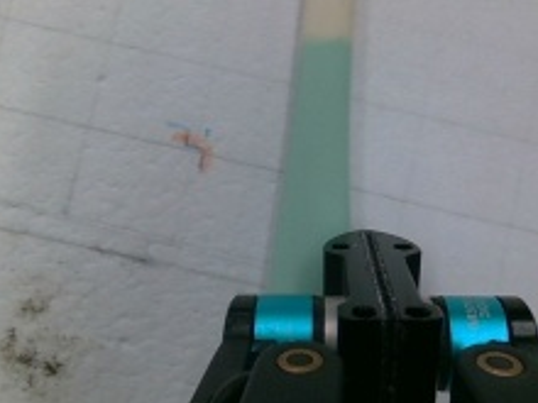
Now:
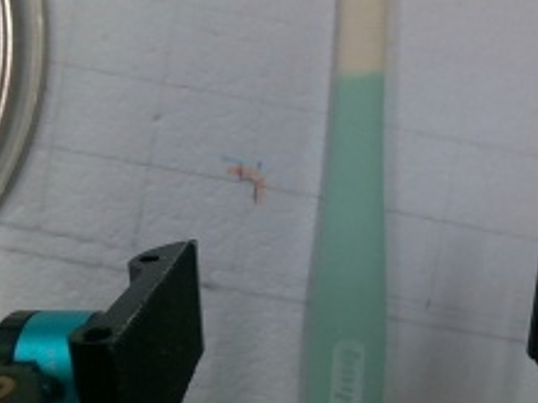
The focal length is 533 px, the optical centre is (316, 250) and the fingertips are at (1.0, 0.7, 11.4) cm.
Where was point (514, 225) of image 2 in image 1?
[481, 209]
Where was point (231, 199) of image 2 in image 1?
[174, 167]
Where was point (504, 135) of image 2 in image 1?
[472, 113]
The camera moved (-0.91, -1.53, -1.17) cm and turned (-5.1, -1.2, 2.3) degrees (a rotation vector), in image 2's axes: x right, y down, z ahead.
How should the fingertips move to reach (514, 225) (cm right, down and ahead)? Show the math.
Match in image 1: (481, 209)
Lens distortion: small
Without the rotation = (481, 209) rotated by (5.1, 1.2, -2.3) degrees = (493, 153)
Shift in y = 153 - 225 = -72 px
Pixels from centre = 153 - 250 = -97 px
Depth = (focal length * move down - pixels from centre * move ahead) / shift = (533 * (-1.53) - (-97) * (-1.17)) / (-72) = (-815.49 - 113.49) / (-72) = -928.98 / (-72) = 12.9 cm
Right of the camera = (x - centre x) * depth / focal length = (514 - 316) * 12.9 / 533 = 4.8 cm
Down from the camera = (y - centre y) * depth / focal length = (225 - 250) * 12.9 / 533 = -0.6 cm
From the fingertips = (right, down, depth) - fingertips = (4.8, -0.6, 12.9) - (1.0, 0.7, 11.4) = (3.8, -1.3, 1.5) cm
Between the fingers? no
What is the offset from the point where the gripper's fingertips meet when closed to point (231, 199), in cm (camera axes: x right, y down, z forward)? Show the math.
Match in image 1: (174, 167)
Lens distortion: small
Without the rotation = (174, 167) rotated by (5.1, 1.2, -2.3) degrees = (179, 124)
Shift in y = 124 - 199 = -75 px
Pixels from centre = 124 - 250 = -126 px
Depth = (focal length * move down - pixels from centre * move ahead) / shift = (533 * (-1.53) - (-126) * (-1.17)) / (-75) = (-815.49 - 147.42) / (-75) = -962.91 / (-75) = 12.8 cm
Right of the camera = (x - centre x) * depth / focal length = (231 - 316) * 12.8 / 533 = -2.0 cm
Down from the camera = (y - centre y) * depth / focal length = (199 - 250) * 12.8 / 533 = -1.2 cm
From the fingertips = (right, down, depth) - fingertips = (-2.0, -1.2, 12.8) - (1.0, 0.7, 11.4) = (-3.0, -1.9, 1.4) cm
Between the fingers? no
